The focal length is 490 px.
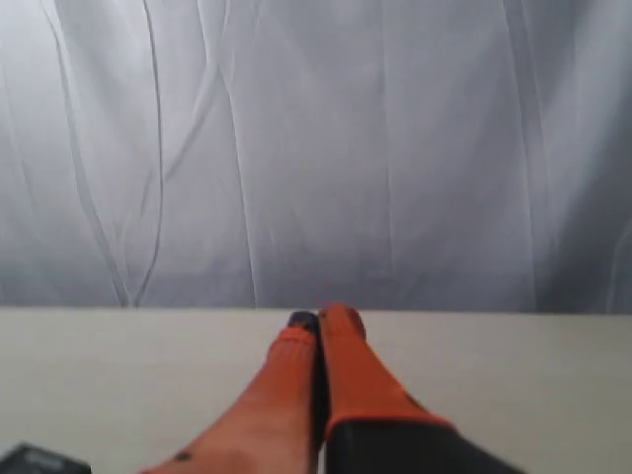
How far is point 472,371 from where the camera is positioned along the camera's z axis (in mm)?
558

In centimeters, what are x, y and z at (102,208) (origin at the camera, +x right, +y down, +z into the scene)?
(-38.3, -1.4, 88.0)

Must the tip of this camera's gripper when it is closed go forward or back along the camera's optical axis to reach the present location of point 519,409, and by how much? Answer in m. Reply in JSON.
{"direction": "forward", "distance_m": 0.371}

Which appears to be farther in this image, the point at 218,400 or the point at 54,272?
the point at 54,272

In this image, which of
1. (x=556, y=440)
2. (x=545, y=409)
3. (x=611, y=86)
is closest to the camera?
(x=556, y=440)

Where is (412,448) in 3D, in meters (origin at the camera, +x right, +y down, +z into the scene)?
(0.012, 0.029, 0.062)

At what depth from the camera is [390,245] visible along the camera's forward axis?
804 mm

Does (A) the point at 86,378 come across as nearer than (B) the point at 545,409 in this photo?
No

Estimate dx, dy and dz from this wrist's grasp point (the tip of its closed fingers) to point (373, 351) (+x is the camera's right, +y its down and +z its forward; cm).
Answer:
(7.2, 13.5, 49.3)

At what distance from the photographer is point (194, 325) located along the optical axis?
710mm

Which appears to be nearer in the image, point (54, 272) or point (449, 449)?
point (449, 449)

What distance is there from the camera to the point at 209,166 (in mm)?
820

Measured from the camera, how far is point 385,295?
0.830 m

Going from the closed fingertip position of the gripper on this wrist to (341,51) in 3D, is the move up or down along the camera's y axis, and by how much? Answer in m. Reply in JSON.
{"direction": "up", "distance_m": 0.279}

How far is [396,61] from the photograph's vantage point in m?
0.715

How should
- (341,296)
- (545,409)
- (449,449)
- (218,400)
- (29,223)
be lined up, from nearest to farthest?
(449,449) < (545,409) < (218,400) < (341,296) < (29,223)

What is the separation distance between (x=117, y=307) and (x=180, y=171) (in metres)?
0.310

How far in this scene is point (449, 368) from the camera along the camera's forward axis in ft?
1.860

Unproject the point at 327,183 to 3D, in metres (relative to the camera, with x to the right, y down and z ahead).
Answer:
(0.020, -0.055, 0.792)

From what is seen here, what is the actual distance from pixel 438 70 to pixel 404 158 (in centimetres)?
13.7

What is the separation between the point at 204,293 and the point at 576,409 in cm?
61.8

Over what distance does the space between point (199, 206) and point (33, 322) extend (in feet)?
1.009

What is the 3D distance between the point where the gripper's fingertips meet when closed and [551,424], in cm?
44.5

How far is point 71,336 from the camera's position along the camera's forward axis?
2.301 feet

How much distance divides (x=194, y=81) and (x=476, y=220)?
1.635 ft

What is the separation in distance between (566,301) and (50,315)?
0.815 meters

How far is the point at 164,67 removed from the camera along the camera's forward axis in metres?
0.780
